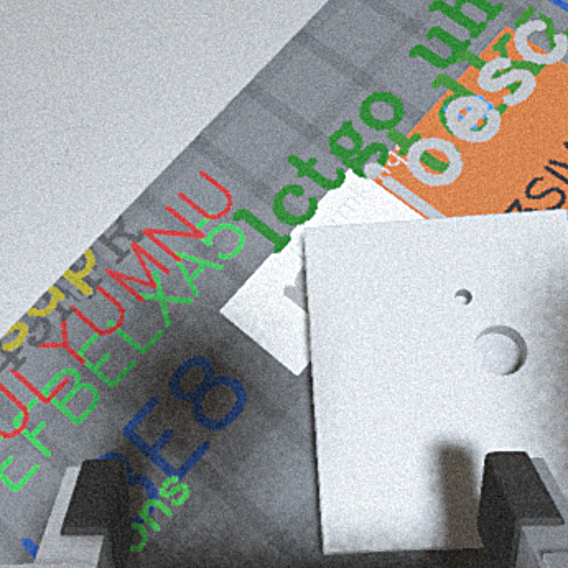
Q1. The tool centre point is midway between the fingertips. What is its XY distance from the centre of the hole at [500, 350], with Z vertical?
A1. Approx. 6.7 cm.

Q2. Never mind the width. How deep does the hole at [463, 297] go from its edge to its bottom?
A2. Approx. 0.6 cm.

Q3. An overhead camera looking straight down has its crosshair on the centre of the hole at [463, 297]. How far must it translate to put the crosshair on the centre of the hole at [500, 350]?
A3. Approx. 1.8 cm.

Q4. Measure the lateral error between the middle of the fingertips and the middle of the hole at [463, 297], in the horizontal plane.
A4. Approx. 7.2 cm.

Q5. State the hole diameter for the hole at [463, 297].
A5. Approx. 0.5 cm.

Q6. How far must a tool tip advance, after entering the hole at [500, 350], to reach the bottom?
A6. Approx. 0.8 cm.

